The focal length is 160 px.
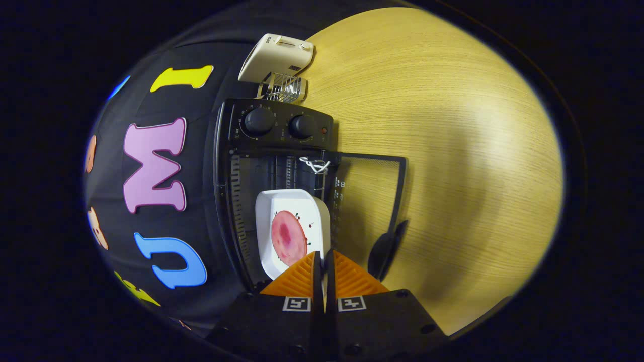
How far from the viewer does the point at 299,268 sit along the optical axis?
0.11m

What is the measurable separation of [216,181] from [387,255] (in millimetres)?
236

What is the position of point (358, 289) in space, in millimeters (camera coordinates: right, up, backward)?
(19, -71, -80)

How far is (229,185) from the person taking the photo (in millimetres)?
165

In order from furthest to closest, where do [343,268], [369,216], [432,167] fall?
1. [369,216]
2. [432,167]
3. [343,268]

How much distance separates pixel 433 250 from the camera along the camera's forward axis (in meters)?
0.16

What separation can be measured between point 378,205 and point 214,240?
59.1 cm

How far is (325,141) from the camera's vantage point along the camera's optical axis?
24.6 cm

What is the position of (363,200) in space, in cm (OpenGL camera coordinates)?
(5.6, -2.3, -24.8)

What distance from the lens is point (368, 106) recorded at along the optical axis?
0.22 m

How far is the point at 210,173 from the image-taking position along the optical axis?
46.9 cm

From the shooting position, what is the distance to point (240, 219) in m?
0.19

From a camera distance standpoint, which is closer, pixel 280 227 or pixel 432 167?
pixel 432 167

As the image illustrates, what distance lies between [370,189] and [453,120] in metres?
0.16

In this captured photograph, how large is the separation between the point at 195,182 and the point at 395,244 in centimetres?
60.2

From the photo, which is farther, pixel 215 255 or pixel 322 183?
pixel 215 255

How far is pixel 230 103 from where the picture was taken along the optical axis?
0.14 meters

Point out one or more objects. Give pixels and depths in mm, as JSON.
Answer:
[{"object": "wooden table", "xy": [442, 125], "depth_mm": 147}, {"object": "white tray", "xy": [266, 211], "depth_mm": 236}]
